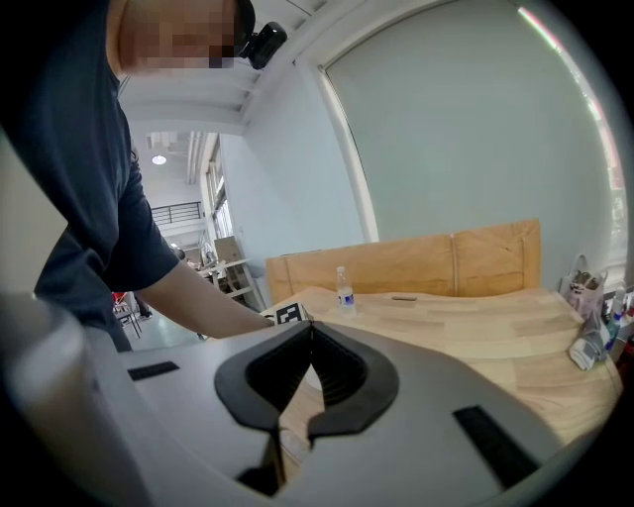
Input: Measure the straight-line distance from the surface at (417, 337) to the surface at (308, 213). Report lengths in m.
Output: 1.033
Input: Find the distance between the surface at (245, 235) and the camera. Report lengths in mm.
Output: 2167
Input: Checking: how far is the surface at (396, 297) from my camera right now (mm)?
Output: 674
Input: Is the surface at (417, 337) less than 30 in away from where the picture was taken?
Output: Yes.
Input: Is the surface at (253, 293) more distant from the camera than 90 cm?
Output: Yes.
